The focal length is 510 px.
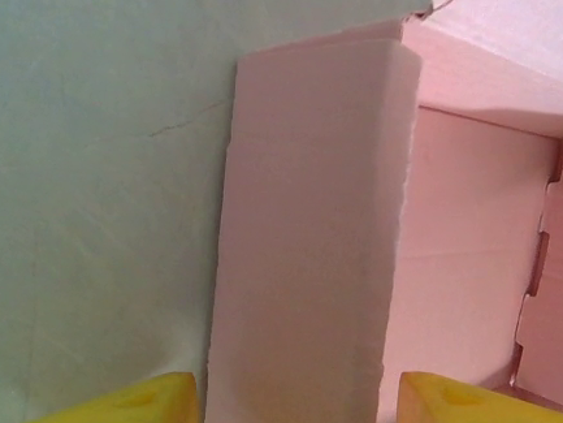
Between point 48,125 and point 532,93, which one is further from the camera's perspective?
point 532,93

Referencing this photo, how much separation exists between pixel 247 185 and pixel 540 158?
5.17 inches

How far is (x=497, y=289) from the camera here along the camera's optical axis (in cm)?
18.0

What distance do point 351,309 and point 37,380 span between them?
56 millimetres

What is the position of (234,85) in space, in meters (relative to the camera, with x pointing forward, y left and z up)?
(0.100, 0.009, 0.025)

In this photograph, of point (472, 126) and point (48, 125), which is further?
point (472, 126)

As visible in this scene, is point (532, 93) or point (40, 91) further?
point (532, 93)

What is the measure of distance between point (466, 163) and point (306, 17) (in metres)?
0.071

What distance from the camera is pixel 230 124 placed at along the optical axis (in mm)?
102

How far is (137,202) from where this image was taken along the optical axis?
0.093 meters

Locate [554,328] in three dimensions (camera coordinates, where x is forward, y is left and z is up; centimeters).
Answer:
(18.9, -10.3, -4.4)

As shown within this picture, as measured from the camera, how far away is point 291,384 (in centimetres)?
8.4

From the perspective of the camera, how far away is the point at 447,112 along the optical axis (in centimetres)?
13.9

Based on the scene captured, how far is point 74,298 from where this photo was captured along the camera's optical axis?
9.0 centimetres

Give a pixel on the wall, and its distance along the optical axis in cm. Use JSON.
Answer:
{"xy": [307, 284], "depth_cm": 8.2}

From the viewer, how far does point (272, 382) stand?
0.288 feet

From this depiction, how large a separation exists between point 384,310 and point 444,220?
0.271 ft

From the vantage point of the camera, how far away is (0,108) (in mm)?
76
